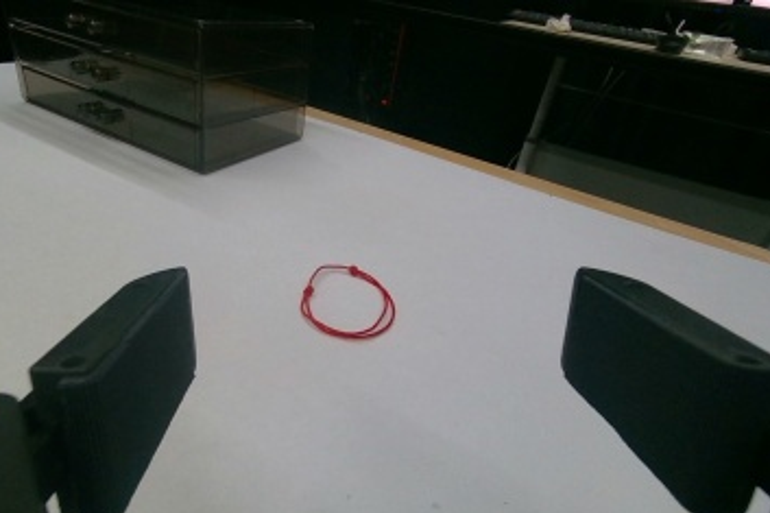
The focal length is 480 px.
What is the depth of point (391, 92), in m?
2.07
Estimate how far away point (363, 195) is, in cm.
37.1
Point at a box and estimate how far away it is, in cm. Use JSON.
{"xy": [179, 77], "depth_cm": 33.4}
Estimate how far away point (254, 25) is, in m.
0.35
